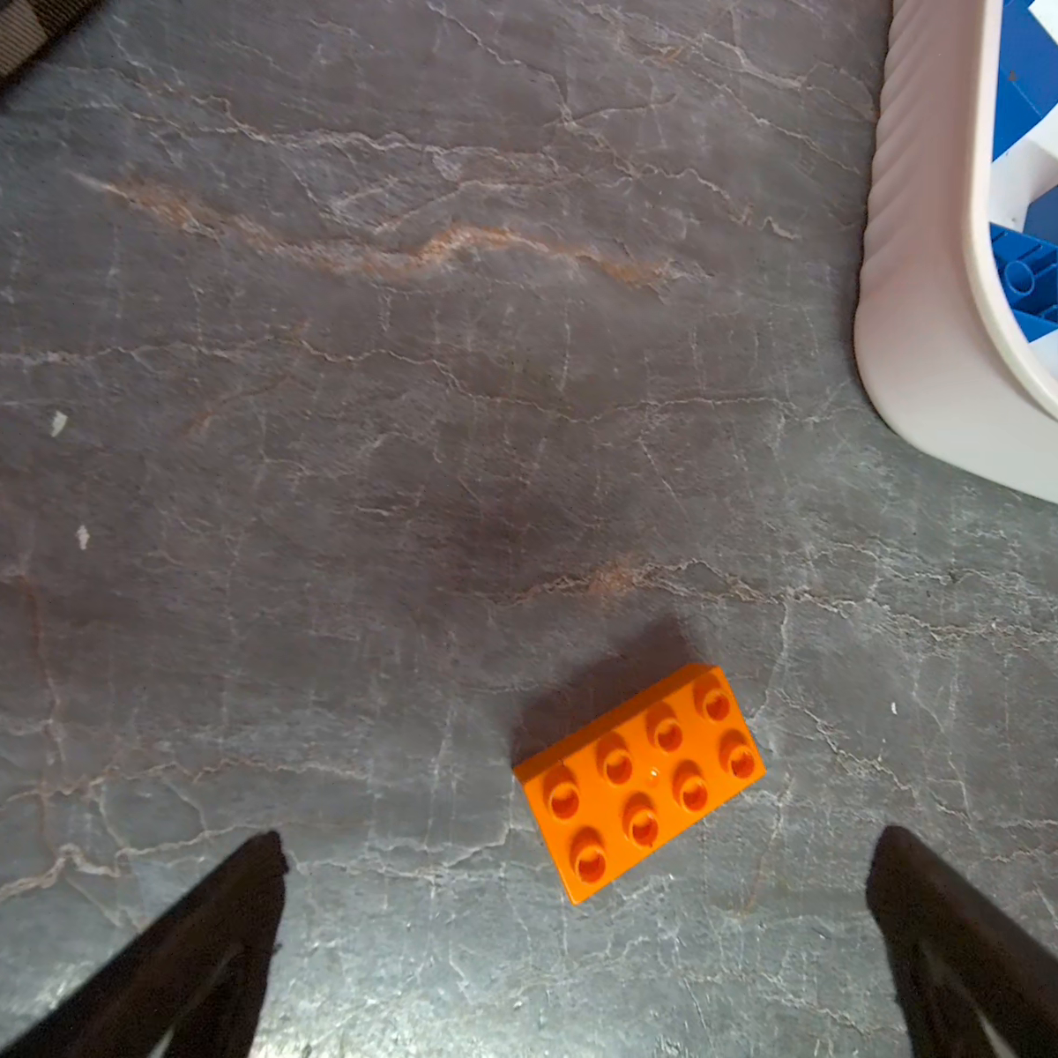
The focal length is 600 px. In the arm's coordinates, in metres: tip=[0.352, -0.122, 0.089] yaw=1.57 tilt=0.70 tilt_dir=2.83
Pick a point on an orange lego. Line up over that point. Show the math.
Orange lego: at (640, 783)
Going straight down, the gripper lands at: (500, 771)
Error right in the picture: about 0.035 m
Error up in the picture: about -0.001 m
Picture right, in the arm's axes = (cos(yaw), sin(yaw)) = (cos(1.57), sin(1.57)) = (0.001, 1.000)
Picture up, in the arm's axes = (-sin(yaw), cos(yaw)) = (-1.000, 0.001)
Move = error right * picture right + error up * picture up = 0.035 * (0.001, 1.000) + (-0.001) * (-1.000, 0.001) = (0.001, 0.035) m
Target = tip + move = (0.352, -0.122) + (0.001, 0.035) = (0.353, -0.087) m
Distance to move = sqrt(0.001^2 + 0.035^2) = 0.035 m
Lined up already (within 0.02 m)? 0.035 >= 0.02, so no
